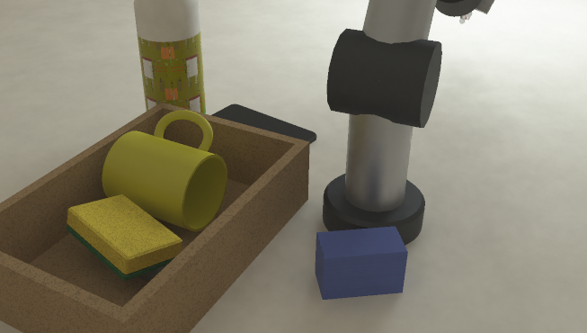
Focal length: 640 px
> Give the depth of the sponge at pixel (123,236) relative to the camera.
22.8 inches from the camera.
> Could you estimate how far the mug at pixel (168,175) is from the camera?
Somewhere near 24.5 inches.
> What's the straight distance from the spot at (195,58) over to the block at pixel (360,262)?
I get 13.1 inches.
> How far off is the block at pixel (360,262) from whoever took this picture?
Looks like 22.4 inches.
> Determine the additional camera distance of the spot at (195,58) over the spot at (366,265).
Around 7.2 inches, I think.
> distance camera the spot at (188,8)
28.2 inches, roughly.
